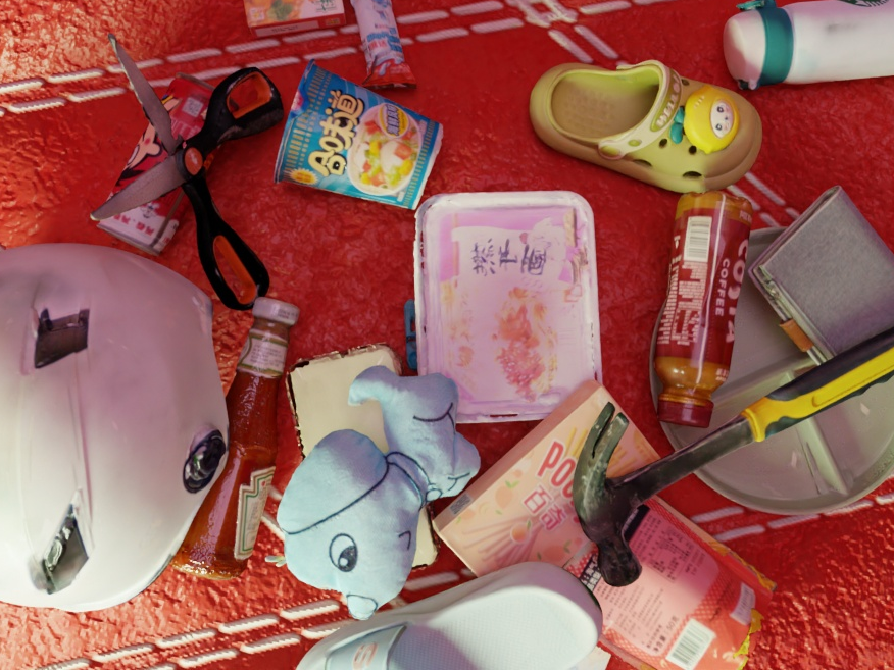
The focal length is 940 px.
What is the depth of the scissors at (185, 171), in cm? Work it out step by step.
Opposite edges: (242, 68), (242, 309)
True span across the line of sight ≈ 17.2 cm
Span in the image = 309 - 68 = 241 px
Depth = focal length × true span / span in the image = 940 × 17.2 / 241 = 67.1 cm
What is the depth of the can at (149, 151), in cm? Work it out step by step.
Opposite edges: (208, 83), (128, 244)
True span across the line of sight ≈ 13.7 cm
Span in the image = √((208 - 128)² + (244 - 83)²) = 180 px
Depth = focal length × true span / span in the image = 940 × 13.7 / 180 = 71.5 cm
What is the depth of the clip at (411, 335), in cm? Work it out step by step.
Opposite edges: (409, 299), (411, 370)
True span across the line of sight ≈ 5.6 cm
Span in the image = √((411 - 409)² + (370 - 299)²) = 71 px
Depth = focal length × true span / span in the image = 940 × 5.6 / 71 = 74.1 cm
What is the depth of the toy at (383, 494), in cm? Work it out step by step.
Opposite edges: (447, 377), (311, 586)
True span across the line of sight ≈ 17.0 cm
Span in the image = √((447 - 311)² + (586 - 377)²) = 249 px
Depth = focal length × true span / span in the image = 940 × 17.0 / 249 = 64.2 cm
